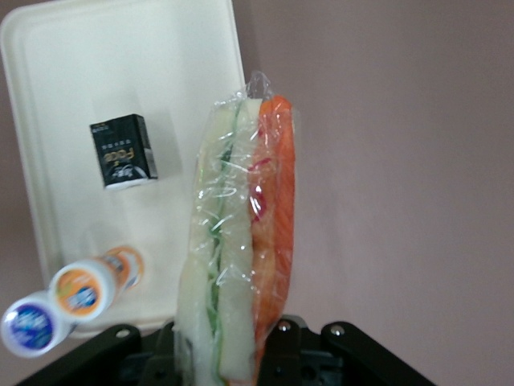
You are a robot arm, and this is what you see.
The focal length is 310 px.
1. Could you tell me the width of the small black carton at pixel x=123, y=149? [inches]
2.1 inches
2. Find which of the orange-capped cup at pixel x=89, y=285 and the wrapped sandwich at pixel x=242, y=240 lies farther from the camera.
The orange-capped cup
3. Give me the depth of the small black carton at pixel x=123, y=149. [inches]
12.7 inches
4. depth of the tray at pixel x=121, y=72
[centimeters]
35.0 centimeters
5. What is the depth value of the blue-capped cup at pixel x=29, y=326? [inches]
11.0 inches
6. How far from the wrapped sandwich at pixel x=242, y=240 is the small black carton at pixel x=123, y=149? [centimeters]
25.8 centimeters
